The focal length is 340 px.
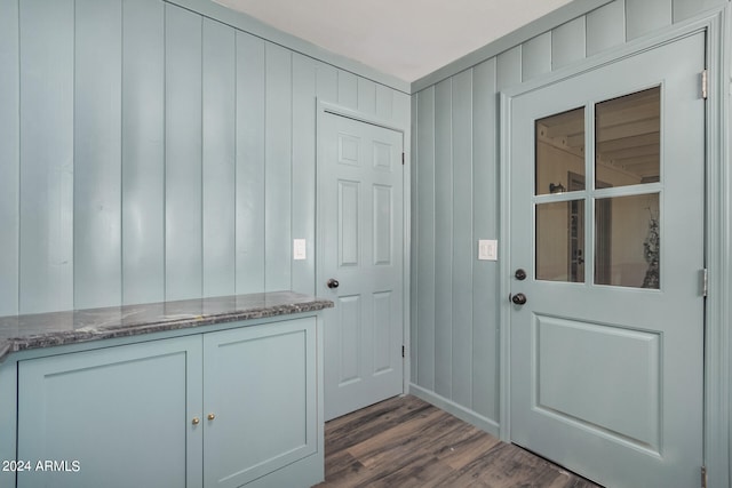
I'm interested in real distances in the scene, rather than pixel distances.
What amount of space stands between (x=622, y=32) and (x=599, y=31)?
0.11 meters

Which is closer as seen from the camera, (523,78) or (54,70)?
(54,70)

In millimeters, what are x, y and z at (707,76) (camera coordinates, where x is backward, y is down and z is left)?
(-1417, -692, -1405)

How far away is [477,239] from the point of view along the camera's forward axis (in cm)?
226

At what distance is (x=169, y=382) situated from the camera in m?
1.33

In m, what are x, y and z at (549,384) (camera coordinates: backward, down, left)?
(-1.91, 0.78, -1.02)

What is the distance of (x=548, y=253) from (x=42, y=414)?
2272 millimetres

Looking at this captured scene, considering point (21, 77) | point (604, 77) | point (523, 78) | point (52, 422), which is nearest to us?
point (52, 422)

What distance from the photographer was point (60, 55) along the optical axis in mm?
1476

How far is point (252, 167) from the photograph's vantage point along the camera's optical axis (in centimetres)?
200

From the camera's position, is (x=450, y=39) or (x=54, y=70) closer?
(x=54, y=70)

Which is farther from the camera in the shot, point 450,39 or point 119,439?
point 450,39

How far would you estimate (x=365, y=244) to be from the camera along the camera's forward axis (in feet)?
8.25

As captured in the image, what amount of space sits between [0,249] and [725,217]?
2.89 meters

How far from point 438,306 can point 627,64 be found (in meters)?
1.74

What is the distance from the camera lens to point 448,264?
96.7 inches

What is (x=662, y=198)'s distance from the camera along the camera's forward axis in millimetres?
1528

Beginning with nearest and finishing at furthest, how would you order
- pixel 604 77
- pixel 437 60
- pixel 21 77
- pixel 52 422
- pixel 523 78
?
pixel 52 422 < pixel 21 77 < pixel 604 77 < pixel 523 78 < pixel 437 60

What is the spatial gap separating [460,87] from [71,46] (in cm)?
212

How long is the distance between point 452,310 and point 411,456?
95 cm

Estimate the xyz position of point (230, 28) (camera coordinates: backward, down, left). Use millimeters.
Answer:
(-1901, -1194, 749)

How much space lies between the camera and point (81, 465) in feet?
3.83

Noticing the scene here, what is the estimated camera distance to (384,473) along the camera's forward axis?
1.80 meters
